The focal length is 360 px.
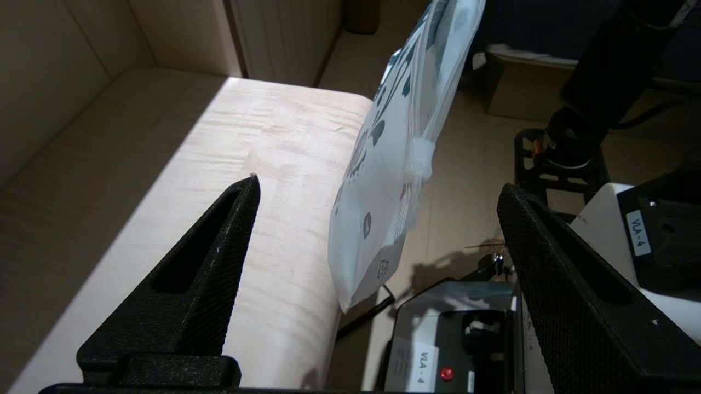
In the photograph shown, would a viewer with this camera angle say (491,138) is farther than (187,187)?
Yes

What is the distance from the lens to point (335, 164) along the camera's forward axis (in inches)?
15.21

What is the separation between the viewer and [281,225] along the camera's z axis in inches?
13.34

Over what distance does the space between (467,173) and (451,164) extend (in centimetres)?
7.2

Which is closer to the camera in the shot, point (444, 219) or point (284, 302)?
point (284, 302)

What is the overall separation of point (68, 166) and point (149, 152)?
0.275 ft

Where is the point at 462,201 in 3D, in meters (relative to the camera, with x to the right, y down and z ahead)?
(0.419, 0.001, 1.332)

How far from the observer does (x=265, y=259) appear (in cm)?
31.8

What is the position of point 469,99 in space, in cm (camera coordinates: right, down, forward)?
(56.2, -48.4, 167.7)

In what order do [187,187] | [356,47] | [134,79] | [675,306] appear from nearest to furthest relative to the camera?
[675,306] < [187,187] < [134,79] < [356,47]

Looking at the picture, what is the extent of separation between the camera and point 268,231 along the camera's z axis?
1.098 ft

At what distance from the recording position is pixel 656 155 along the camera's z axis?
4.977 ft

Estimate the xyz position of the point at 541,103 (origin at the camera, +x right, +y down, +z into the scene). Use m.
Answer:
(0.805, -0.412, 1.486)

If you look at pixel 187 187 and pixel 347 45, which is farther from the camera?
pixel 347 45

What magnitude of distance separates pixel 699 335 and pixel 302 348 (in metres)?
0.283

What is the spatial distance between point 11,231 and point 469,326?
0.812m

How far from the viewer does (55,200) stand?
355 millimetres

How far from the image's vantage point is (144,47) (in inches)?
18.49

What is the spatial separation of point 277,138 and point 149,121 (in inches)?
6.31

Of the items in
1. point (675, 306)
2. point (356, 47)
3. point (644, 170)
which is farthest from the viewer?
point (356, 47)

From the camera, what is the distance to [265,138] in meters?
0.409

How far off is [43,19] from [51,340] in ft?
1.093

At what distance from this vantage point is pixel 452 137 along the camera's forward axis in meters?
1.525
